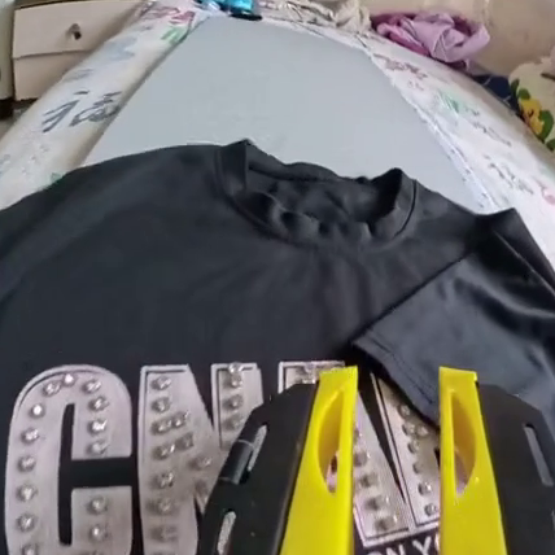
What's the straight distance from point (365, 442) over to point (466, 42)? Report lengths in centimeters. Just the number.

199.0

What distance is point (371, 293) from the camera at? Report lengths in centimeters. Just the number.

29.7

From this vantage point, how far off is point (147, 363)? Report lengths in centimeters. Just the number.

22.0

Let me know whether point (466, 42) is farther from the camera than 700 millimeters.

yes

